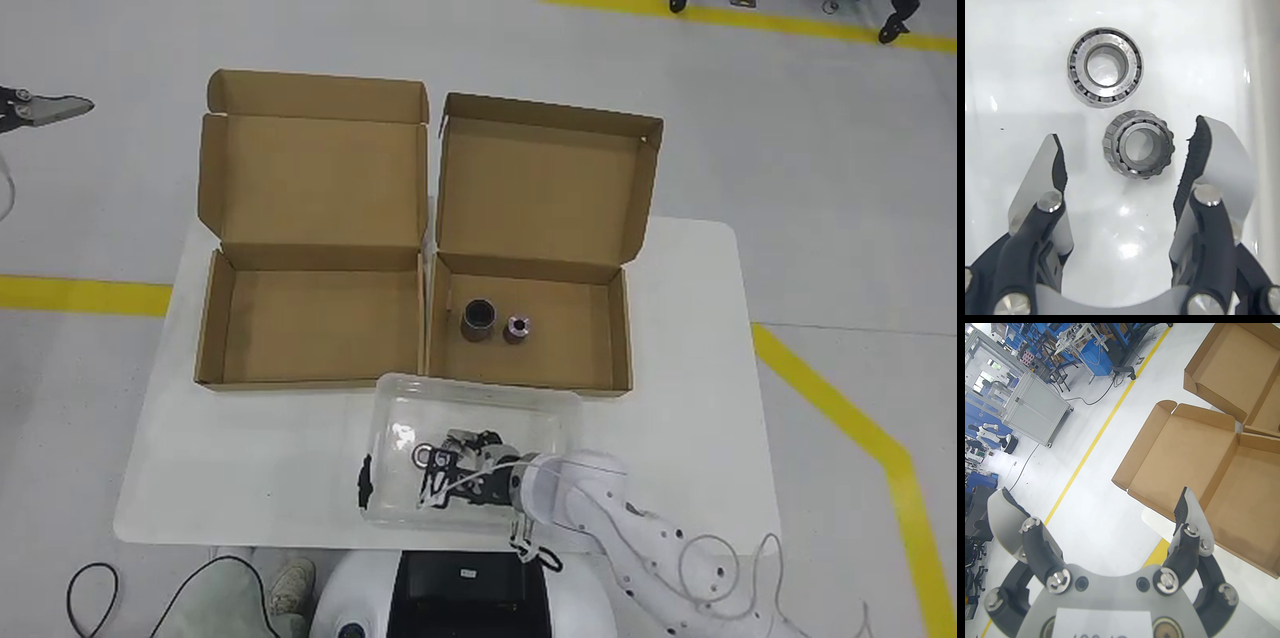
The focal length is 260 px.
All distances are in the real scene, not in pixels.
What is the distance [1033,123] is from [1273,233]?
0.164 m

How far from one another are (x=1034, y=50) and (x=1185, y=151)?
0.335 ft

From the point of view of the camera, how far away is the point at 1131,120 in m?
0.135

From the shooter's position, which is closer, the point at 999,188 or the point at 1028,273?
the point at 1028,273

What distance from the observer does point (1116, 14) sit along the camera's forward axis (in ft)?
0.443

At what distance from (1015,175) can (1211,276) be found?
114 millimetres

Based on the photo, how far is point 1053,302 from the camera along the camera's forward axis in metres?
0.062

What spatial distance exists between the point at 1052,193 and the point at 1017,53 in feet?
0.282

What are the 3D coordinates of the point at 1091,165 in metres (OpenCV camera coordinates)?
(-0.018, 0.004, 0.147)

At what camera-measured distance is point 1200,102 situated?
14.9 cm

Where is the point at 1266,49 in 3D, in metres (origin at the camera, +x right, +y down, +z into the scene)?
(0.083, -0.062, 0.141)

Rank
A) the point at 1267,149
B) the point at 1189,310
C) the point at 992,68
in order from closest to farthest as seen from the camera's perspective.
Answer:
1. the point at 1189,310
2. the point at 992,68
3. the point at 1267,149

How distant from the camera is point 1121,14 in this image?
5.33 inches

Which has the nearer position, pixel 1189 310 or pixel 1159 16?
pixel 1189 310

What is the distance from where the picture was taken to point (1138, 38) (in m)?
0.139

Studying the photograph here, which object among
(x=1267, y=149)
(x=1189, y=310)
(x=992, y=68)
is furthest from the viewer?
(x=1267, y=149)

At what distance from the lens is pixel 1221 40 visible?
0.474 ft

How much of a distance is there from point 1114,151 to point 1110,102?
0.026m

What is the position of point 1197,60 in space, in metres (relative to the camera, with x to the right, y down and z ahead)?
(0.043, -0.057, 0.145)

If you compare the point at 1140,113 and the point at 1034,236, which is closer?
the point at 1034,236

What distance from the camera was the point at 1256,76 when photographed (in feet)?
0.488

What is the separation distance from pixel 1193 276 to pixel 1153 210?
89mm

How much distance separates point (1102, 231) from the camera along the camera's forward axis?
6.10 inches
